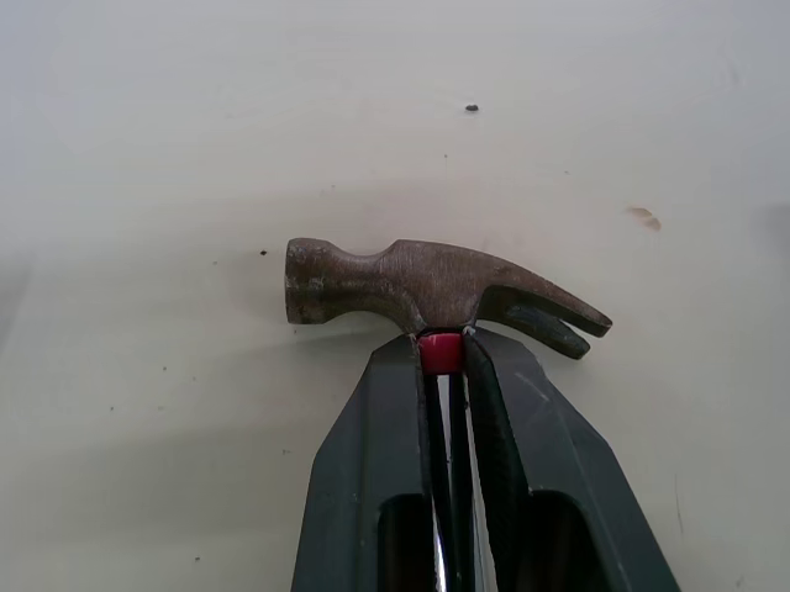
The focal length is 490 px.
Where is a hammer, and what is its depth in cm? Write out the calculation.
Location: (420, 283)
Edges: (286, 273), (600, 312)
Apparent size = √((600 - 286)² + (312 - 273)²) = 316 px
Real size ≈ 6.8 cm
Depth = focal length · real size / apparent size = 490 · 6.8 / 316 = 10.5 cm
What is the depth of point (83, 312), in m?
0.109
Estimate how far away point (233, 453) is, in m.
0.094
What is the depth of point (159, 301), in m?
0.112
